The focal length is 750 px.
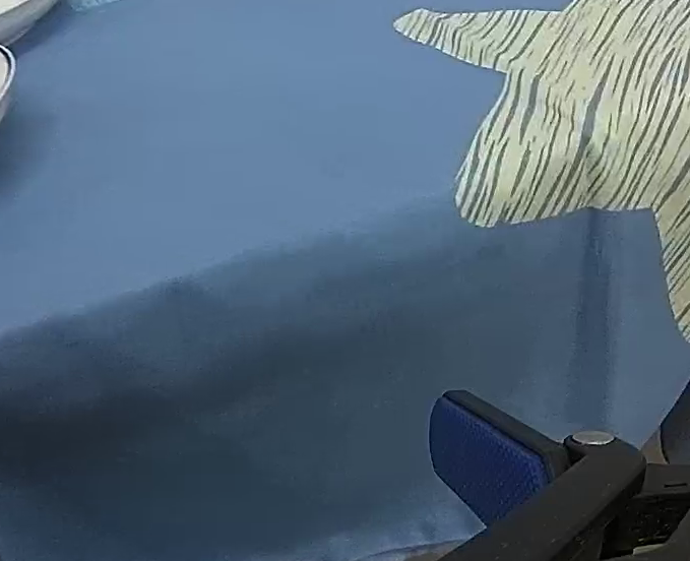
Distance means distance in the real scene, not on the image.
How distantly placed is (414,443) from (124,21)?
0.285 meters

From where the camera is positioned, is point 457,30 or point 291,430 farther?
point 457,30

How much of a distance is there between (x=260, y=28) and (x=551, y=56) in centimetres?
14.8

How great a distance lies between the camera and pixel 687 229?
275 millimetres

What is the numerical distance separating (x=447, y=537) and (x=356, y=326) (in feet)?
0.465

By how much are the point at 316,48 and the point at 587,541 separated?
29.5 centimetres

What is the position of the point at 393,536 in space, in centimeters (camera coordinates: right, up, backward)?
(2.4, -10.9, -31.4)

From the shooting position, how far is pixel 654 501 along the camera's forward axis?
0.285 feet

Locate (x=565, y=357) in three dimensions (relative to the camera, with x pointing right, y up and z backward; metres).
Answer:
(0.087, -0.031, -0.288)

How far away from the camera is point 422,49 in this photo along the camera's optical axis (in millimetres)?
320

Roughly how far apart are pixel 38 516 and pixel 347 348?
0.120 metres

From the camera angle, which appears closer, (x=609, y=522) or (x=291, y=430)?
(x=609, y=522)

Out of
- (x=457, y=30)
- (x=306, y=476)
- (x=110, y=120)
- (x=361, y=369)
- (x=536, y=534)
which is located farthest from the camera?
(x=457, y=30)

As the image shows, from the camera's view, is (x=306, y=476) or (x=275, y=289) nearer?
(x=275, y=289)

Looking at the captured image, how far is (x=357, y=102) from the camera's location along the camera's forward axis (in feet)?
0.956

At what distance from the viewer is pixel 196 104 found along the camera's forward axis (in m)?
0.307

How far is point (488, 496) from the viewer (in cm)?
11.7

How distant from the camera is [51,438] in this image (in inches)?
8.79

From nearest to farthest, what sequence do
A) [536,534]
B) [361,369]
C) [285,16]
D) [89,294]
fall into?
[536,534], [89,294], [361,369], [285,16]

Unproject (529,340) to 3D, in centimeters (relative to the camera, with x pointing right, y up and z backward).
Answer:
(6.9, -2.3, -27.6)

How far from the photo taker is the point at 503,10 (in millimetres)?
345

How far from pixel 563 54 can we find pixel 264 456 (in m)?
0.201

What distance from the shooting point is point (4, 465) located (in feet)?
0.732
